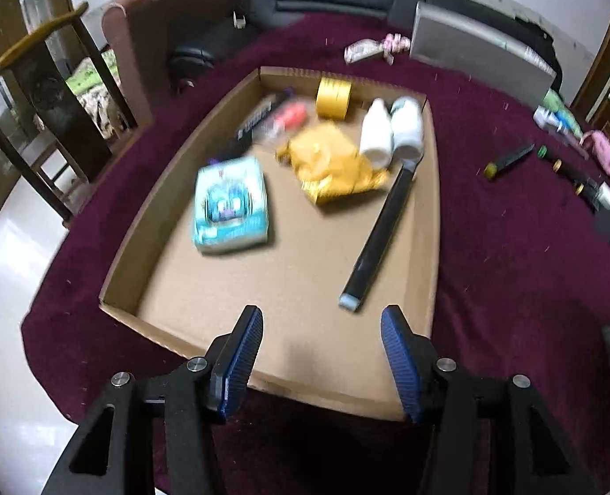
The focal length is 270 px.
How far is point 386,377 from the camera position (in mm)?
155

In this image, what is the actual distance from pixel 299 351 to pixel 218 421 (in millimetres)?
104

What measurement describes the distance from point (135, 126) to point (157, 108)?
52.2 cm

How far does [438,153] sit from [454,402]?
26.7 centimetres

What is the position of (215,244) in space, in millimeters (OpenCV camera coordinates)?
(-63, -2, 184)

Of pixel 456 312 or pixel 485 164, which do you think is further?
pixel 485 164

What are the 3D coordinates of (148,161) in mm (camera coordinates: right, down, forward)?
(-165, -89, 240)

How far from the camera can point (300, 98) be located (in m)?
0.287

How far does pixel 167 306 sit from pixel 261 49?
0.416m

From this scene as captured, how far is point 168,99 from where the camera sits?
112.3 centimetres

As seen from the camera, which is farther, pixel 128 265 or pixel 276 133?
pixel 276 133

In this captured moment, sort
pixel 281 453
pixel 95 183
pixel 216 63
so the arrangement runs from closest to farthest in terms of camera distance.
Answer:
pixel 281 453 → pixel 95 183 → pixel 216 63

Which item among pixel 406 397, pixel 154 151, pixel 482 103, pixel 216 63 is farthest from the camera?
pixel 216 63

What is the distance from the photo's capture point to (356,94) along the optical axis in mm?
269

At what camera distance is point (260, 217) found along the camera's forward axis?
0.192 meters

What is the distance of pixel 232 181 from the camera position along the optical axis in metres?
0.204

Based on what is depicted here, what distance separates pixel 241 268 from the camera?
0.626 ft

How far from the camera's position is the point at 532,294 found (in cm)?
17.9

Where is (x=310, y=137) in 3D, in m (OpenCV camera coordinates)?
(0.004, -0.092, 0.215)

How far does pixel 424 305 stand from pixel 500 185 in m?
0.198

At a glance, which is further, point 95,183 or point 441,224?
point 95,183

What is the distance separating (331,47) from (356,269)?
41.3cm

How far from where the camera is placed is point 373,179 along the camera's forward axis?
0.206 meters
